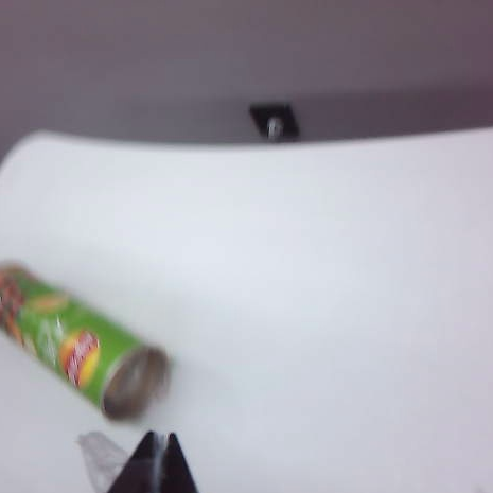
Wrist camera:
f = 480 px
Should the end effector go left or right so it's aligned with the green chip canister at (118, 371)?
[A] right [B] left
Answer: B
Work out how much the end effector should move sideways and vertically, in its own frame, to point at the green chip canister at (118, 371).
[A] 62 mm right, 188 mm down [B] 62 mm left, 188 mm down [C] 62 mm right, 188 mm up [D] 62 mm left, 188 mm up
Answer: B
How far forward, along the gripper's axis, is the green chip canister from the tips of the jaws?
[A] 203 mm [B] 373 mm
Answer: A
